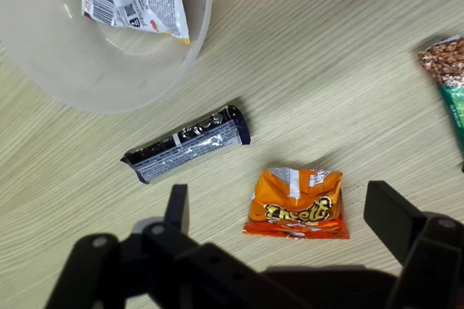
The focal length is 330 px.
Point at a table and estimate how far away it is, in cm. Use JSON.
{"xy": [23, 202], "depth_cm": 47.6}
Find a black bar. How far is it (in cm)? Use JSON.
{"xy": [189, 143], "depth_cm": 36.3}
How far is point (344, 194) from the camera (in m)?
0.367
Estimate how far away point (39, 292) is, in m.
0.537
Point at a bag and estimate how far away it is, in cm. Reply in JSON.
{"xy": [297, 205], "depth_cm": 33.7}
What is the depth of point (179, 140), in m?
0.367
